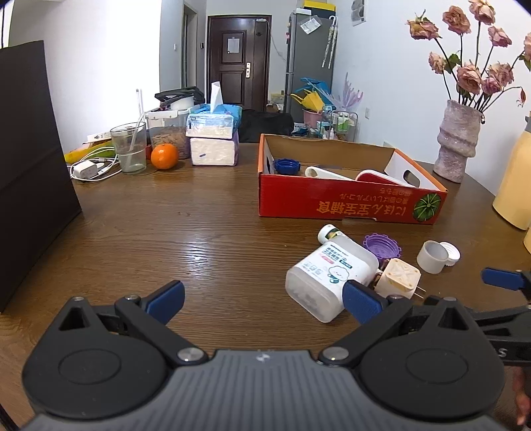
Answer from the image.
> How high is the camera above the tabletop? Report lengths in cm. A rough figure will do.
21
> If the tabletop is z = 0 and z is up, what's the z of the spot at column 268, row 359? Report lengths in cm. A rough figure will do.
15
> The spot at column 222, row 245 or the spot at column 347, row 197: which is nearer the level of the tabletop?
spot at column 222, row 245
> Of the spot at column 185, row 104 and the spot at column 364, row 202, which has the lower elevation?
spot at column 364, row 202
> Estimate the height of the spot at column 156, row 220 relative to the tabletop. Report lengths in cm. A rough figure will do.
0
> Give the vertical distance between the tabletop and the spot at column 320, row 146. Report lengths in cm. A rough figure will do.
5
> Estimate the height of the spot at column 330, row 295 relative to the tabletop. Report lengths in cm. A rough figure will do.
4
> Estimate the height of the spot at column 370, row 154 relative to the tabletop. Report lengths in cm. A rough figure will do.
4
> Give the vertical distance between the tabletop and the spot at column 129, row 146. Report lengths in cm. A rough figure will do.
6
